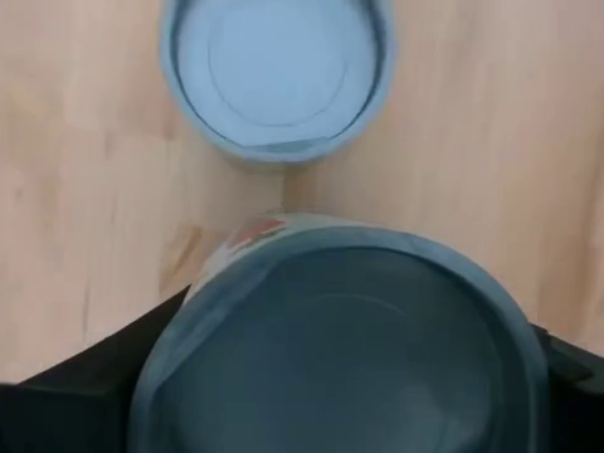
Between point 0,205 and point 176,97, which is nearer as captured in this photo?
point 176,97

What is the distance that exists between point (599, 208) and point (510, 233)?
0.041 m

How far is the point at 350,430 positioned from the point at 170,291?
0.359ft

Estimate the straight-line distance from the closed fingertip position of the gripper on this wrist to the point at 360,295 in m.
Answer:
0.034

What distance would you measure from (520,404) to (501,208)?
0.406 ft

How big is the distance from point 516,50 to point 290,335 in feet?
0.536

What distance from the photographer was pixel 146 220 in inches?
6.48

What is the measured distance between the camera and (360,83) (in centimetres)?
11.7

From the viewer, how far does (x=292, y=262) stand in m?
0.075

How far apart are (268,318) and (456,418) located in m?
0.042

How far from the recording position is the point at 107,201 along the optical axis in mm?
163

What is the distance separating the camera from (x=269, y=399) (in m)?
0.078

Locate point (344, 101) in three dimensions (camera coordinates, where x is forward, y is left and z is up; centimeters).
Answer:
(11.7, -1.2, 3.6)

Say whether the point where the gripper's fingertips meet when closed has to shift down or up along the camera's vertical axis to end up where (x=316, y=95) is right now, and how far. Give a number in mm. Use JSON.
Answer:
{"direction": "up", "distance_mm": 57}

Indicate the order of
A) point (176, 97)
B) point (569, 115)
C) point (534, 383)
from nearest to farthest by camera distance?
point (534, 383) → point (176, 97) → point (569, 115)

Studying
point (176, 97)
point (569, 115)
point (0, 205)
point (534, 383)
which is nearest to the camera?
point (534, 383)

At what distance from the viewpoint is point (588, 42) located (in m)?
0.177

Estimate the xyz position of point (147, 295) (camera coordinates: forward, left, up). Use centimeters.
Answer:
(16.7, 6.4, -2.9)

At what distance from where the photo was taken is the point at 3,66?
155 millimetres

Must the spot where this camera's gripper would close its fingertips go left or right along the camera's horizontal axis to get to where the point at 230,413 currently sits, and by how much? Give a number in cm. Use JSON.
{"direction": "left", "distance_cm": 1.9}

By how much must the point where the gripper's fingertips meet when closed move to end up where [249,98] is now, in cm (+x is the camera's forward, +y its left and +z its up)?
(0.7, 2.0, 5.6)

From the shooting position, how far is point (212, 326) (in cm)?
7.4

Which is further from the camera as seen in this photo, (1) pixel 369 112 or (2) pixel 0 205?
(2) pixel 0 205

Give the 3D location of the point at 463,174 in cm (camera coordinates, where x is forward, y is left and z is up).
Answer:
(17.6, -6.8, 2.2)

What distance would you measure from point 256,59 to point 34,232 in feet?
0.383

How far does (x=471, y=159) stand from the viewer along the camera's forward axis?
17.6 cm

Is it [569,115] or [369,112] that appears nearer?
[369,112]
